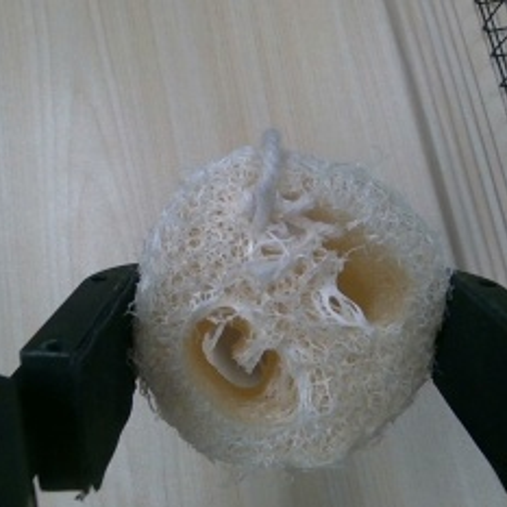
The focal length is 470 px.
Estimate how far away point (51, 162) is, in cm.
19.8
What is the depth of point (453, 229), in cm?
18.9
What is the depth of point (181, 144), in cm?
19.8
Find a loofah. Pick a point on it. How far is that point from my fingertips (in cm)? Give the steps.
Where the fingertips would meet: at (276, 288), depth ≈ 11.2 cm
Loofah: at (294, 275), depth ≈ 7.3 cm
Forward = object depth − fingertip depth = 7.3 − 11.2 = -3.9 cm
Right of the fingertips ≈ 0.0 cm
Down from the fingertips ≈ -0.4 cm
Straight-line distance = √(forward² + right² + down²) = √((-3.9)² + 0.0² + (-0.4)²) = 3.9 cm
